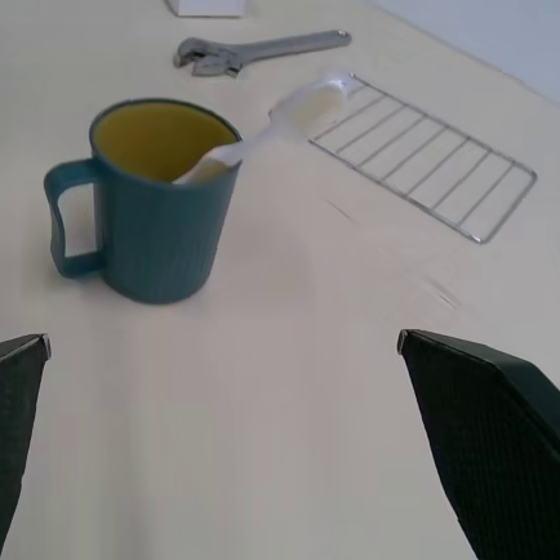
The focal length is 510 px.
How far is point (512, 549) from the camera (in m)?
0.068
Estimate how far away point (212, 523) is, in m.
0.241
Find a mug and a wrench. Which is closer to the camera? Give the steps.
Mug: pixel (156, 226), depth ≈ 26.3 cm
Wrench: pixel (214, 58), depth ≈ 50.5 cm
Compare the depths: 26.3 < 50.5
Closer to the camera: mug
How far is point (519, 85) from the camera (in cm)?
59.5
